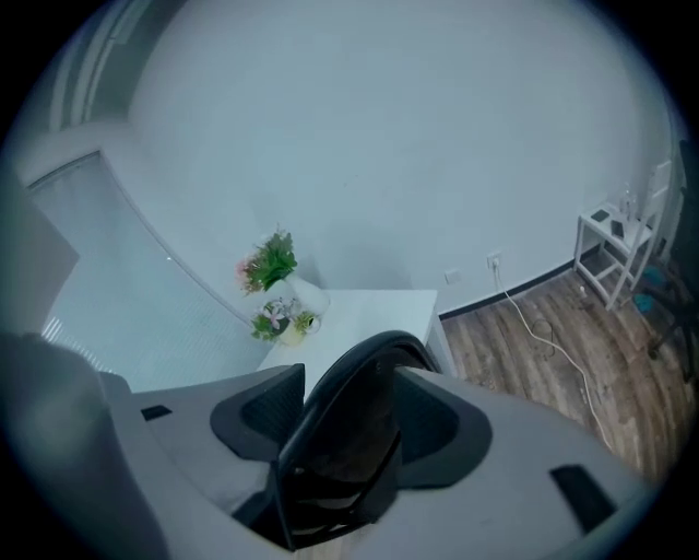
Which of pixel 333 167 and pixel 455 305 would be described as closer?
pixel 333 167

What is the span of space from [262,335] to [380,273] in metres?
0.685

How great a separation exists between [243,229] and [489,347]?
165.4 centimetres

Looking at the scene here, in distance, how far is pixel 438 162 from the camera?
54.2cm

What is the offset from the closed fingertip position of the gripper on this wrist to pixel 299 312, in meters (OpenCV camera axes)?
(-0.191, 0.057, 0.513)

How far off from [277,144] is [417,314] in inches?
34.10

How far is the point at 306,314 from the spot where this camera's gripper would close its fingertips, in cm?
52.3

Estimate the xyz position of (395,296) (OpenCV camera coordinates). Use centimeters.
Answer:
(14.3, 4.2, 51.2)

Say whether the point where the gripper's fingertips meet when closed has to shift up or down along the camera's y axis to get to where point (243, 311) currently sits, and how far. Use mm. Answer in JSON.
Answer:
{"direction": "down", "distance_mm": 113}

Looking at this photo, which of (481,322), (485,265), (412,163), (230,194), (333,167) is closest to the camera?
(412,163)

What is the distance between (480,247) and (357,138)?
0.801 m

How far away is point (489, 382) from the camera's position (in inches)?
26.43

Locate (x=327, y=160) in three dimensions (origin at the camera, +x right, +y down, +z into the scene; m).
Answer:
(-0.101, -0.524, 0.600)

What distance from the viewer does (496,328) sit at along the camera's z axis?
0.843 metres

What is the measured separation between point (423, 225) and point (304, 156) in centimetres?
62.9

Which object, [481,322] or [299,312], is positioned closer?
[299,312]

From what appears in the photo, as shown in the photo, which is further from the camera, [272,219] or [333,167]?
[272,219]

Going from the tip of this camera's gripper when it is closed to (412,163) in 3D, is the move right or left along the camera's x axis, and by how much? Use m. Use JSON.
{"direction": "right", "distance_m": 0.258}

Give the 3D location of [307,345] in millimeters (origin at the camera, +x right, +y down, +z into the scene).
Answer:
(-163, 229, 587)

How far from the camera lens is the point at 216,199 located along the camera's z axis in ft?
2.421

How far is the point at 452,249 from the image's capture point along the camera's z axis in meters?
0.787

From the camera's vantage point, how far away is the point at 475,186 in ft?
1.859

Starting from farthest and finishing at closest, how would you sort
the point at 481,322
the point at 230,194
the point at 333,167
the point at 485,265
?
the point at 481,322, the point at 485,265, the point at 230,194, the point at 333,167

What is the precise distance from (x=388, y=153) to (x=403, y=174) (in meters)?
0.106

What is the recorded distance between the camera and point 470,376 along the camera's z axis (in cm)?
76.7

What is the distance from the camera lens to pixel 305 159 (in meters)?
0.602

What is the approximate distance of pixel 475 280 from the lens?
87.9cm
